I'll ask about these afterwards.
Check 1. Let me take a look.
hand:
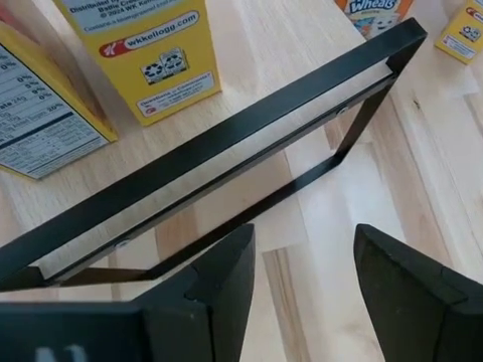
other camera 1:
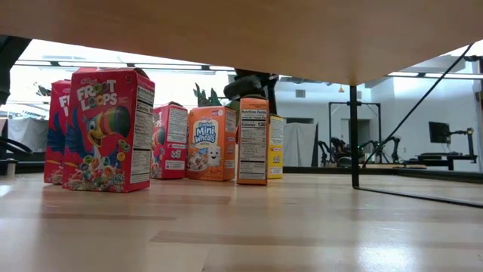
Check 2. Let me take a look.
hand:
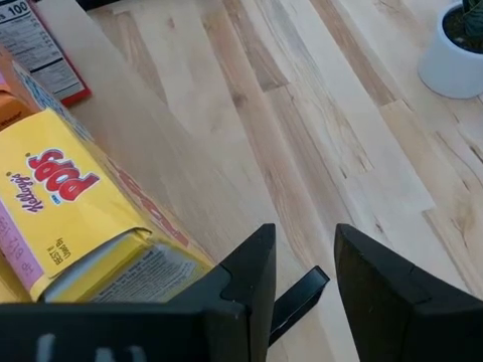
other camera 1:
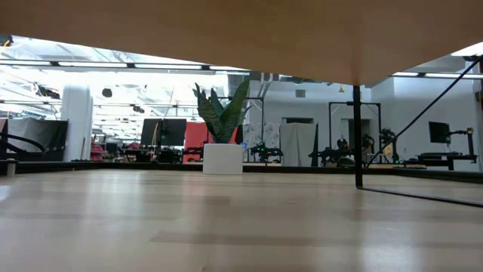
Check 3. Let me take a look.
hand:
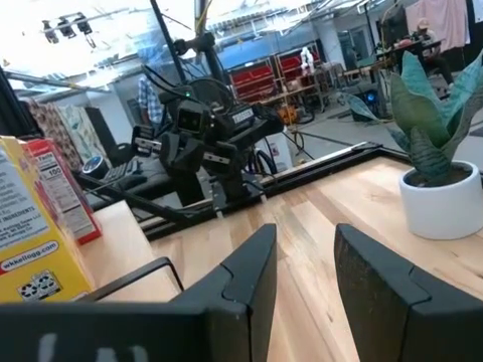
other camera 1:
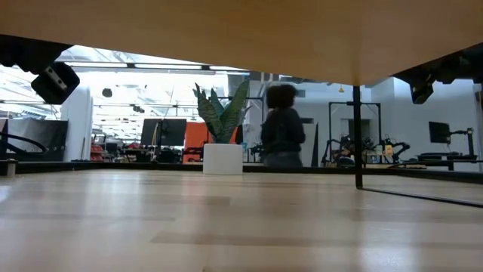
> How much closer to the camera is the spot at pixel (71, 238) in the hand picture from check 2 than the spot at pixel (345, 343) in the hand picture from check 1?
6.5 in.
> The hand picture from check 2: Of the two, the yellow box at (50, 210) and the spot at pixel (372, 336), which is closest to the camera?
The spot at pixel (372, 336).
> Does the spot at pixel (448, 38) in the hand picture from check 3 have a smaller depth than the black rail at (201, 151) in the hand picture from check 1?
No.
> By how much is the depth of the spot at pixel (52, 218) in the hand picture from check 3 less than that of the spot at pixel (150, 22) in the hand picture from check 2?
14.2 in.
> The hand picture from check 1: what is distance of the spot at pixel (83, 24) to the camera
Approx. 3.9 in.
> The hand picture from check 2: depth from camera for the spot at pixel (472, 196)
Approx. 14.1 in.
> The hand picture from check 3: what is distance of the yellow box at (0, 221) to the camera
Approx. 7.2 in.
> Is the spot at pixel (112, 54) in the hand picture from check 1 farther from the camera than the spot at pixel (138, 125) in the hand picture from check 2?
No.
